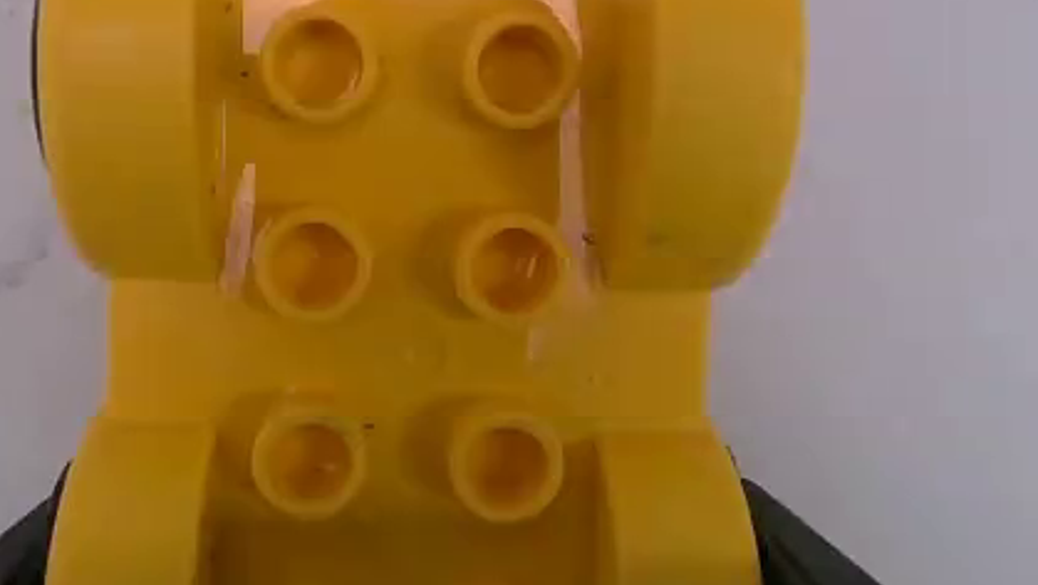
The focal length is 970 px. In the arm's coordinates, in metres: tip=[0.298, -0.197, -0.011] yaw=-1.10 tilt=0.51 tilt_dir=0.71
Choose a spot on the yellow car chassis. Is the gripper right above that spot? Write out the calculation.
Yellow car chassis: at (412, 378)
Going straight down, the gripper lands at: (400, 539)
Gap right in the image ≈ 0.003 m
Gap up in the image ≈ 0.019 m
Image right, in the arm's axes = (cos(yaw), sin(yaw)) = (cos(-1.10), sin(-1.10)) = (0.454, -0.891)
Image up, in the arm's axes = (-sin(yaw), cos(yaw)) = (0.891, 0.454)
Move = gap right * image right + gap up * image up = 0.003 * (0.454, -0.891) + 0.019 * (0.891, 0.454) = (0.018, 0.006) m
Goal = tip + move = (0.298, -0.197) + (0.018, 0.006) = (0.316, -0.191) m
Length of the move = sqrt(0.018^2 + 0.006^2) = 0.019 m
Lined up (within 0.02 m)? 0.019 < 0.02, so yes
